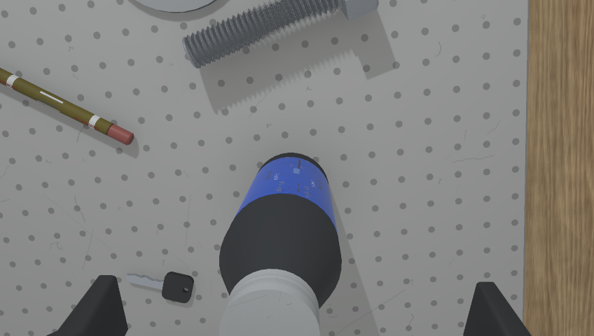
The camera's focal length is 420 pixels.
Prompt: Distance from the end of the fingers to the key, please. Round it.
Response: 0.19 m

Prompt: Do we move right or left to line up with the bolt?
Response: left

Prompt: Where is the pen relative to my fingertips, in my own frame? Round it.
Response: 0.15 m to the left; 0.01 m up; 0.15 m forward

